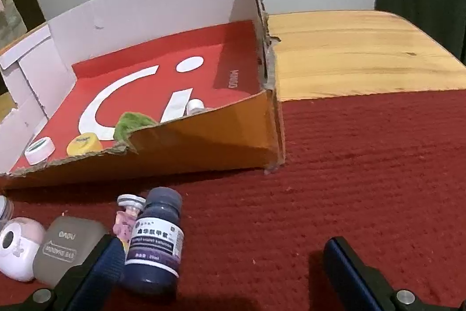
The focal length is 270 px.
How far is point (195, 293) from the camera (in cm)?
12.2
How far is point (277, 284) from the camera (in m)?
0.12
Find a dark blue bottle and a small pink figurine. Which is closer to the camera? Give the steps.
Dark blue bottle: pixel (156, 240), depth ≈ 12.0 cm
Small pink figurine: pixel (127, 218), depth ≈ 14.4 cm
Compare the depths: 12.0 < 14.4
Answer: dark blue bottle
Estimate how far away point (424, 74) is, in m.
0.21
